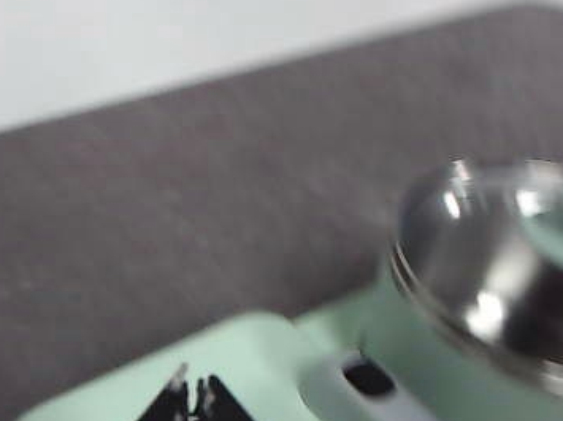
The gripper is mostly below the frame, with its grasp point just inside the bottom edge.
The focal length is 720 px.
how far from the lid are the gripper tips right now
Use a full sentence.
The Euclidean distance from the gripper fingertips to the lid is 26.4 centimeters.
